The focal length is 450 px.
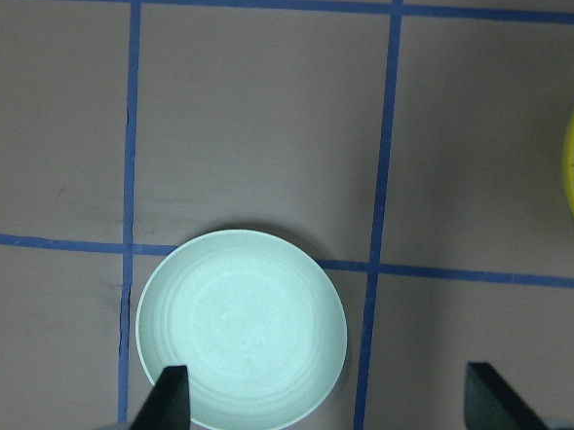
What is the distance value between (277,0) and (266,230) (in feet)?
0.70

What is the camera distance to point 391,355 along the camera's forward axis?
43.8 cm

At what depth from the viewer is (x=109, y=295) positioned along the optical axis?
0.45m

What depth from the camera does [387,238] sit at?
1.397 feet

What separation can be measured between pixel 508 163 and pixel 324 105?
0.581ft

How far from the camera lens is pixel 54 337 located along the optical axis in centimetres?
46.1

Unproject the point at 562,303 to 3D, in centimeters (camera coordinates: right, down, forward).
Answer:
(25.9, 8.3, 42.0)

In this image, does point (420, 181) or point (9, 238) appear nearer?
point (420, 181)

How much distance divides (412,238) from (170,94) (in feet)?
0.87

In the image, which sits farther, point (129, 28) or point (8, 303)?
point (8, 303)

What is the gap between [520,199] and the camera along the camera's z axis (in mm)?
413

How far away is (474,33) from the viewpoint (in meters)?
0.40

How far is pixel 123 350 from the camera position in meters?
0.46

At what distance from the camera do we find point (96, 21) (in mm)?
424

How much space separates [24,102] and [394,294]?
40.2 centimetres

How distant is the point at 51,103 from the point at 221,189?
18.5 cm

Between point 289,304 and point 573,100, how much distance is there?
1.048ft

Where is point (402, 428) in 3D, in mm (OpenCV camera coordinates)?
(114, 211, 445)

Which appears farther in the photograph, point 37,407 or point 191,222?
point 37,407

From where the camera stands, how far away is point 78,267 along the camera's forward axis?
17.75 inches

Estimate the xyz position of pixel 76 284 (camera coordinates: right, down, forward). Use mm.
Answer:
(-211, 70, 453)
